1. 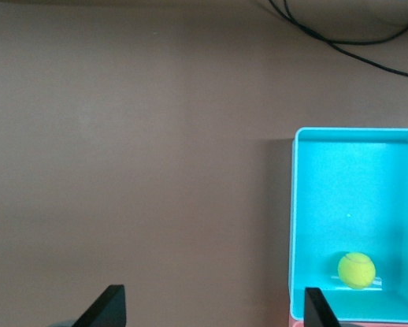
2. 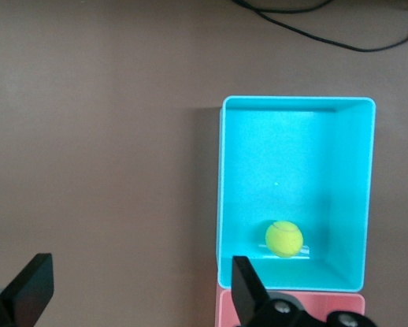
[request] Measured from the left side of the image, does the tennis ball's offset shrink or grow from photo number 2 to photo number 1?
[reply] Grow.
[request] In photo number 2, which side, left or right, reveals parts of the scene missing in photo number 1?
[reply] Right.
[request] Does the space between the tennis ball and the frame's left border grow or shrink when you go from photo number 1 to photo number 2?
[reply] Shrink.
